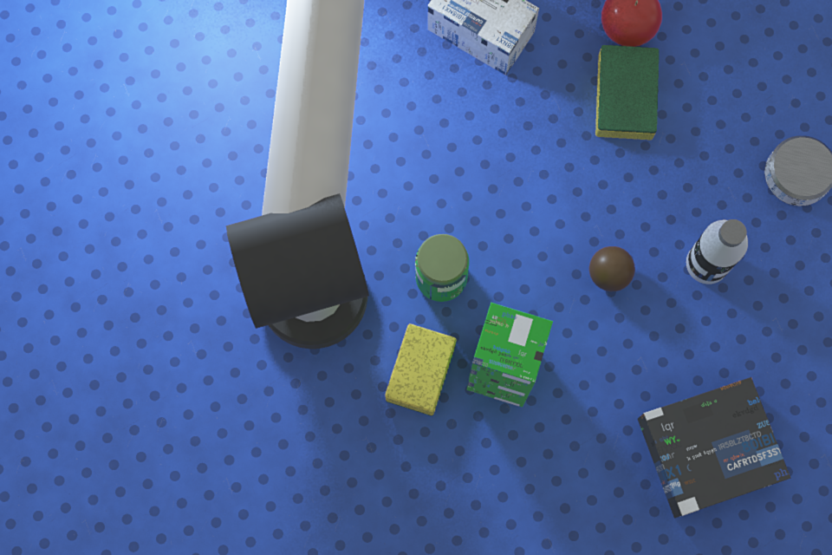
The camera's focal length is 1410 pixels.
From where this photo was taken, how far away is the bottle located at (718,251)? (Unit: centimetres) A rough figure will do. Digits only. 166
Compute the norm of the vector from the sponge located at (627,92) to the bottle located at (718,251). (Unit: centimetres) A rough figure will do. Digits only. 26
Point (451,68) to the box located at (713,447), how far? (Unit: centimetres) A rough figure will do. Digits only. 59
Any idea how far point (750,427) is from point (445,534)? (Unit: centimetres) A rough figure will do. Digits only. 39
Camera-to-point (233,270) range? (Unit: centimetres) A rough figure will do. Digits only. 178
